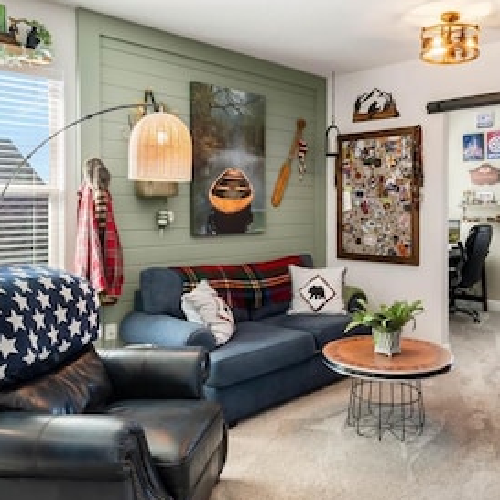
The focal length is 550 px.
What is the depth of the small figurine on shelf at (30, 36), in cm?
330.8
